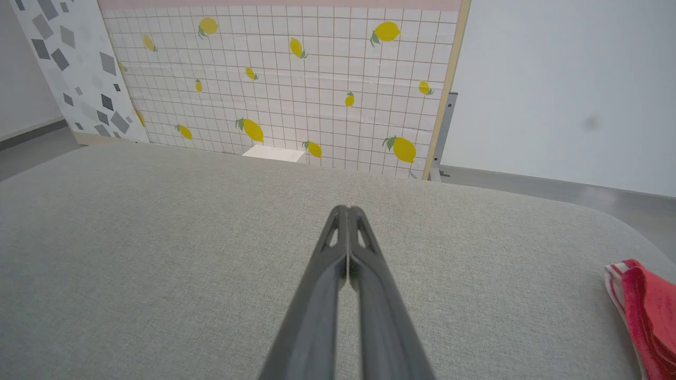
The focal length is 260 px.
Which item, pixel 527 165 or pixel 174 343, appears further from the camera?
pixel 527 165

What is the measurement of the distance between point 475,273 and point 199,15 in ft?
3.514

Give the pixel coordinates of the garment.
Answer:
(647, 311)

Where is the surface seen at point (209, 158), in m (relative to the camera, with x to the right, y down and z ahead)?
(-0.245, -0.059, 0.493)

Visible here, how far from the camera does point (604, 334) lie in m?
0.223

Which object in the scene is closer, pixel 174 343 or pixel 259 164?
pixel 174 343

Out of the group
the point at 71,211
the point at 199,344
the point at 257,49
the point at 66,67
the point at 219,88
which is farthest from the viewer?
the point at 66,67

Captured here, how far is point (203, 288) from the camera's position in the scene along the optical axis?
24.9 centimetres

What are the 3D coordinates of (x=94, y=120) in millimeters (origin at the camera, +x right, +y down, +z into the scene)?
(-1222, -345, 1255)

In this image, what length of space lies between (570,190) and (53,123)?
2.816m

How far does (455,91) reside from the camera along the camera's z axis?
936 mm

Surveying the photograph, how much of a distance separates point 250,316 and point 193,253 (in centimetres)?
10.7

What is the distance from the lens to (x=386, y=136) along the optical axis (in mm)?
910

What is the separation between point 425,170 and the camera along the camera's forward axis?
3.070 ft

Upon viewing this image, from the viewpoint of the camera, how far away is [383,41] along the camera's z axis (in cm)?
76.2

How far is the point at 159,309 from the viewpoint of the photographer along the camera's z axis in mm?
232

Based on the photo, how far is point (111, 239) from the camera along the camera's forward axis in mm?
299

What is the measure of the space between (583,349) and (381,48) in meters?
0.793
